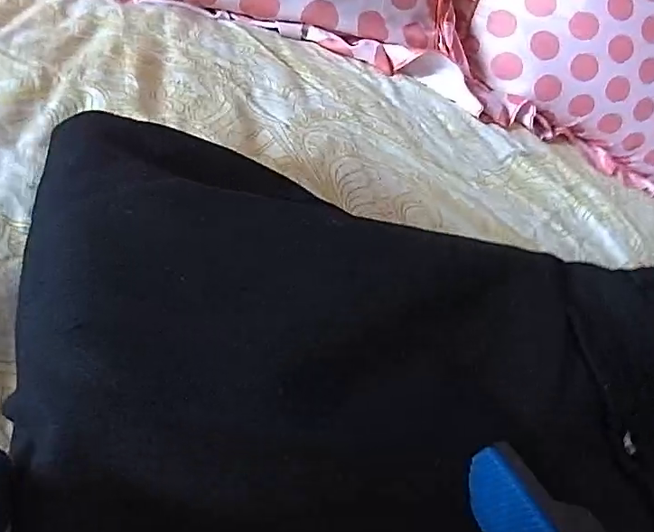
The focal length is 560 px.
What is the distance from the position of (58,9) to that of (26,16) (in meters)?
0.023

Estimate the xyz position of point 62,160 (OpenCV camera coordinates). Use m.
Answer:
(-0.079, -0.033, 0.153)

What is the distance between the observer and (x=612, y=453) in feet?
0.572

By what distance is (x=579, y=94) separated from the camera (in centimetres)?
47.3

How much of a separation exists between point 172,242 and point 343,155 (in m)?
0.174

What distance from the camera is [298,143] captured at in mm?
279

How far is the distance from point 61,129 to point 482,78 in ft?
1.328

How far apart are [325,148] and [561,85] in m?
0.306

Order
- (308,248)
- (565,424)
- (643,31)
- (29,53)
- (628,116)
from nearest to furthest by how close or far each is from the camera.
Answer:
(308,248) → (565,424) → (29,53) → (643,31) → (628,116)

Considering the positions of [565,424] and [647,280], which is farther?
[647,280]

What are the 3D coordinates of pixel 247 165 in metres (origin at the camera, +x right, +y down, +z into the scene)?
(-0.027, -0.035, 0.188)

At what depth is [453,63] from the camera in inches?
16.02

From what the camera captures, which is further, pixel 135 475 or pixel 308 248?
pixel 308 248

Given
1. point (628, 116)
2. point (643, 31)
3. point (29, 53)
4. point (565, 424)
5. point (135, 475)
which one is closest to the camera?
point (135, 475)

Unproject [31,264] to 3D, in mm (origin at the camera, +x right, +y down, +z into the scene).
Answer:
(-75, -1, 127)

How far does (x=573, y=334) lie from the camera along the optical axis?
20.5 cm

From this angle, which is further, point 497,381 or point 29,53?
point 29,53

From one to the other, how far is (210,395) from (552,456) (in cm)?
11.3

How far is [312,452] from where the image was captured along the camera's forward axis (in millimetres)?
114

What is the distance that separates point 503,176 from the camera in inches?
14.76

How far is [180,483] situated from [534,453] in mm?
109

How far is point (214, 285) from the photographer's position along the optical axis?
0.416 ft

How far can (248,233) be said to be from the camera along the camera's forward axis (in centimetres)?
14.1
